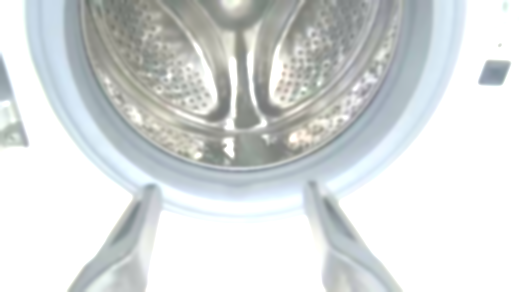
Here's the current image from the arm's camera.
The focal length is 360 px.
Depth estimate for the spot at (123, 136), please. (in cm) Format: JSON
{"answer_cm": 31.2}
